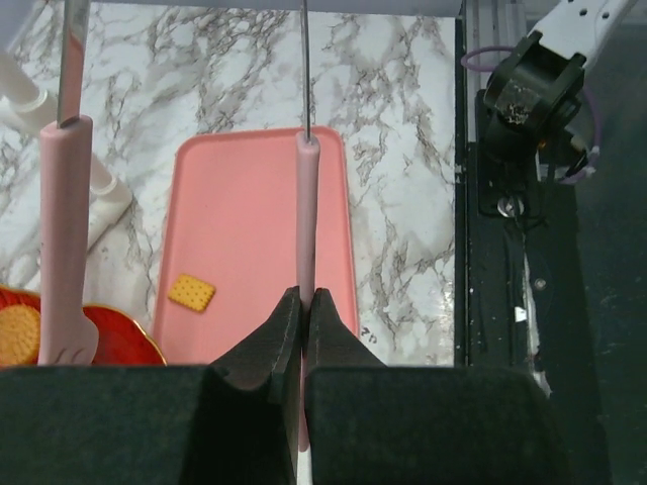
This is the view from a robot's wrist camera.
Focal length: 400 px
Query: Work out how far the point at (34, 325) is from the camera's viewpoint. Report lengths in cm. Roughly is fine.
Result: 30
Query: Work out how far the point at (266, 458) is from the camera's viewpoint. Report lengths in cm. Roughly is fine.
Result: 6
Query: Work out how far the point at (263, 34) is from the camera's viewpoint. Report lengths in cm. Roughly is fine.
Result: 63
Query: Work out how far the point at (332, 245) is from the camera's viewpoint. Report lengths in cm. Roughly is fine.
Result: 47
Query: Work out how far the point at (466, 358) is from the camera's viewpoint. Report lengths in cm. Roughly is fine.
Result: 41
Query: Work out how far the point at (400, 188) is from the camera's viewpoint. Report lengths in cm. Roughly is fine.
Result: 50
